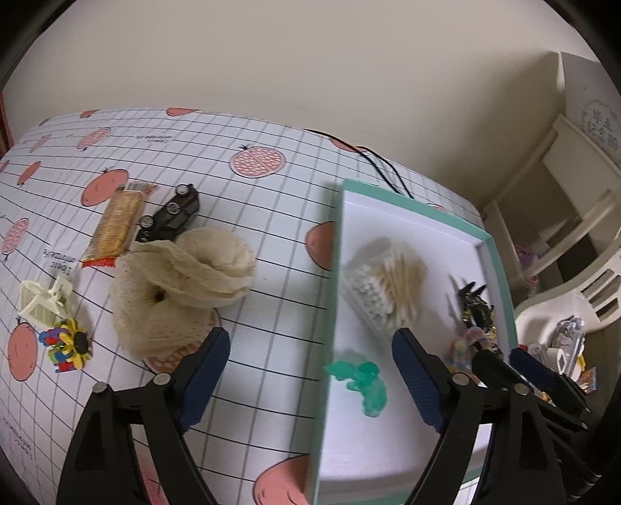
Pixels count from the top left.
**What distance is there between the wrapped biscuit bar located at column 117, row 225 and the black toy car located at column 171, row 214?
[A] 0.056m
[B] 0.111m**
[A] 0.056m

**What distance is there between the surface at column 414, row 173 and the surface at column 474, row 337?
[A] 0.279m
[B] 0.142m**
[A] 0.279m

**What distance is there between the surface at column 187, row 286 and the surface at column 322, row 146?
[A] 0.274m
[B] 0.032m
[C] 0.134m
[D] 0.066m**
[A] 0.274m

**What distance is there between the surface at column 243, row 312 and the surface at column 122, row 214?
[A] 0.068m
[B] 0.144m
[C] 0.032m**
[B] 0.144m

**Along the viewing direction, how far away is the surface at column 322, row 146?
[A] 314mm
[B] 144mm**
[A] 314mm

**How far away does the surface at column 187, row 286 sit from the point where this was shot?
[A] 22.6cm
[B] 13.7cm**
[B] 13.7cm

